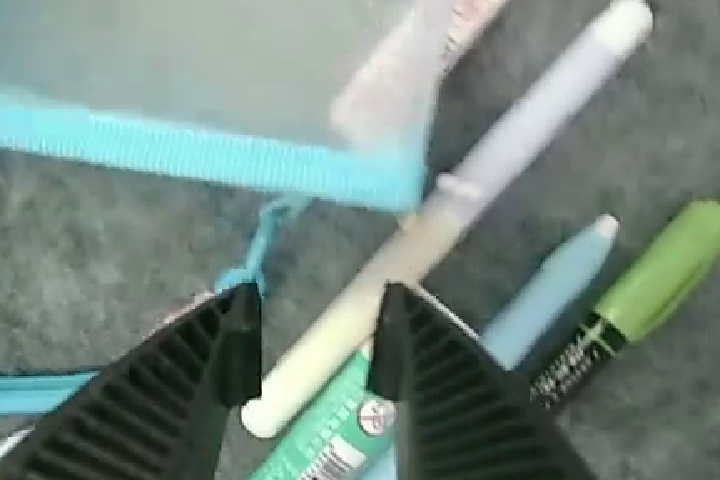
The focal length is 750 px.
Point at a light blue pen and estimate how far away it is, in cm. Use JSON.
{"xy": [572, 268], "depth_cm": 18.9}
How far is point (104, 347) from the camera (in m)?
0.189
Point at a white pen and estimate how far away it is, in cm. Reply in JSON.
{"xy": [460, 198], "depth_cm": 18.3}
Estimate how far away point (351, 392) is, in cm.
17.7
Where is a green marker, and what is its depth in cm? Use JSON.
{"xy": [679, 260], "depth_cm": 18.7}
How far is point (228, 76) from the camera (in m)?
0.187
